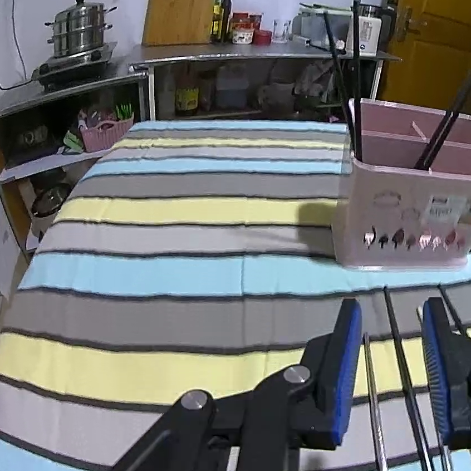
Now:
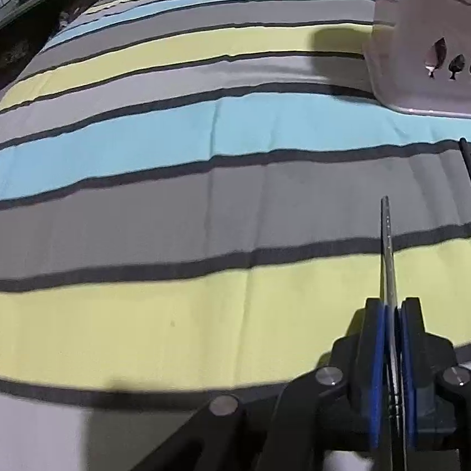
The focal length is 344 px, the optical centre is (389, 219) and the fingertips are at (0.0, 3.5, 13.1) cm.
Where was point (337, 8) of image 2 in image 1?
[314, 183]
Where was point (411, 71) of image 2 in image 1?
[356, 245]
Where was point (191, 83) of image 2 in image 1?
[223, 242]
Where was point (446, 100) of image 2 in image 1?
[379, 259]
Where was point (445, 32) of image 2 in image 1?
[374, 223]
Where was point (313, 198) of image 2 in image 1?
[299, 320]
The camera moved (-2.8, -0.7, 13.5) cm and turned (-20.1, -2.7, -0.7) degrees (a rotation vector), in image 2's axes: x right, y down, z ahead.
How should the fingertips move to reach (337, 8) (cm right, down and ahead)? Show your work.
Match in image 1: (314, 183)
Lens distortion: too large to triangulate
Depth by eye ≈ 26.2 cm
Right of the camera ≈ -4.7 cm
Down from the camera ≈ -18.9 cm
From the fingertips = (right, down, depth) − fingertips = (-4.7, -18.9, 26.2) − (0.0, 3.5, 13.1) = (-4.7, -22.4, 13.1) cm
Would closing now pinch that exact spot? no
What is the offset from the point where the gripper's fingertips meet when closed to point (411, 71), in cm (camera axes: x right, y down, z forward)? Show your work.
Match in image 1: (356, 245)
Lens distortion: too large to triangulate
Depth by eye ≈ 17.7 cm
Right of the camera ≈ 1.2 cm
Down from the camera ≈ -8.2 cm
From the fingertips = (right, down, depth) − fingertips = (1.2, -8.2, 17.7) − (0.0, 3.5, 13.1) = (1.2, -11.7, 4.6) cm
Would closing now pinch that exact spot? no
